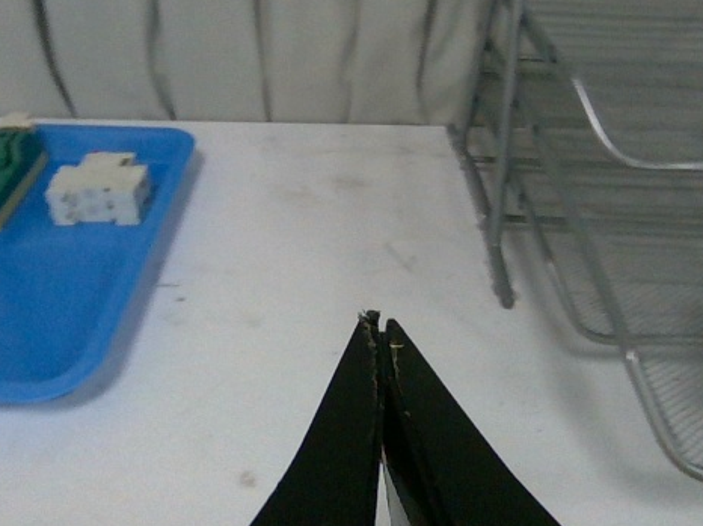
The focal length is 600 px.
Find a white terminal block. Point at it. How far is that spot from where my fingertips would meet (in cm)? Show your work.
Where the fingertips would meet: pixel (367, 318), depth: about 10.2 cm
White terminal block: pixel (106, 189), depth: about 49.8 cm
Ahead = object depth - fingertip depth = 49.8 - 10.2 = 39.6 cm
Right of the fingertips: about -18.1 cm
Down from the fingertips: about -2.3 cm
Straight-line distance = sqrt(ahead^2 + right^2 + down^2) = sqrt(39.6^2 + (-18.1)^2 + (-2.3)^2) = 43.6 cm
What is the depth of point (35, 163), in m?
0.570
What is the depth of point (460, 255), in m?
0.500
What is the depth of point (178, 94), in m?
0.653
